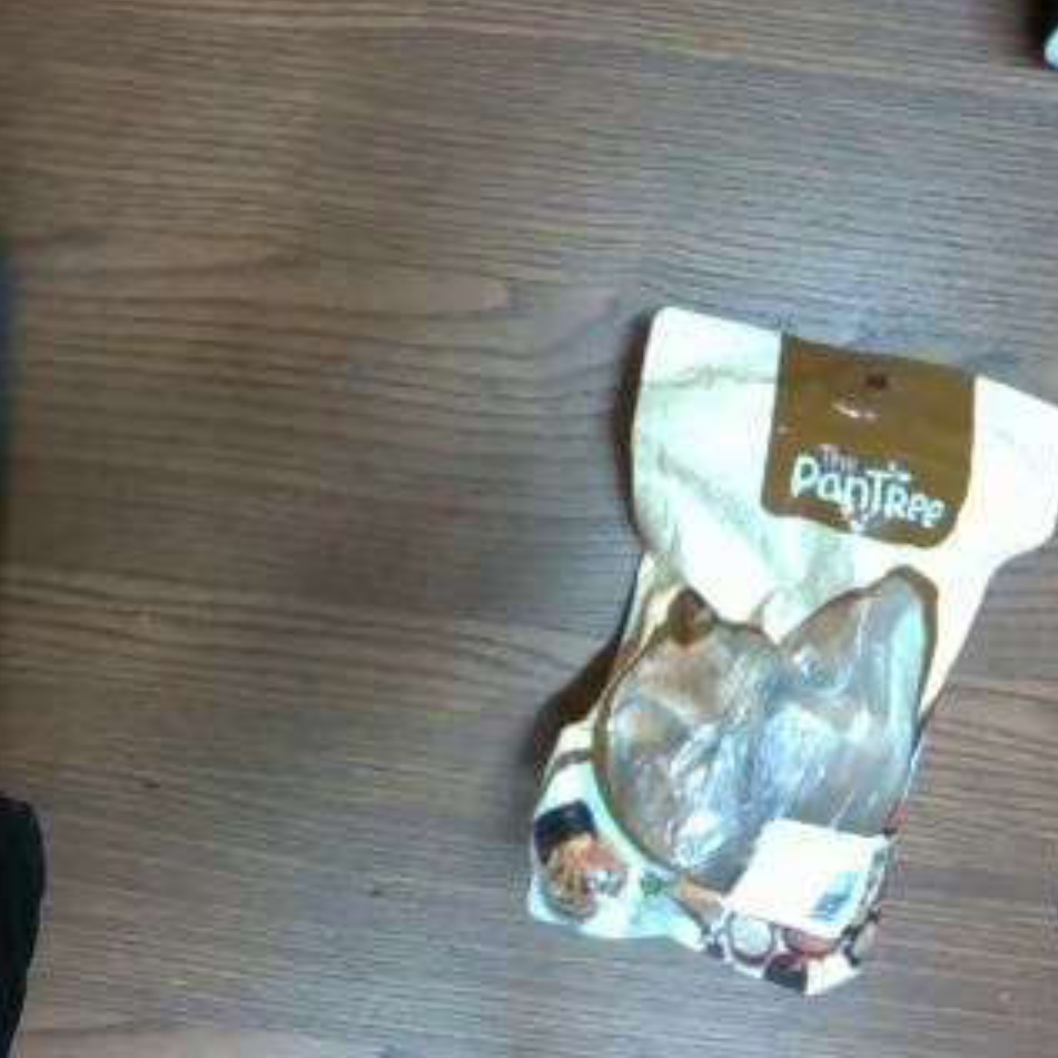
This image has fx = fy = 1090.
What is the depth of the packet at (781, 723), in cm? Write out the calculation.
True span ≈ 21.4 cm
Edge pixels: (725, 962), (870, 355)
Apparent span = sqrt((870 - 725)^2 + (962 - 355)^2) = 624 px
Distance from the camera = focal length * true span / apparent span = 1090 * 21.4 / 624 = 37.4 cm
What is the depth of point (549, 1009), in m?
0.400
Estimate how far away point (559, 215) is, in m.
0.393
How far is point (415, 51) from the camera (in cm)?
39.0
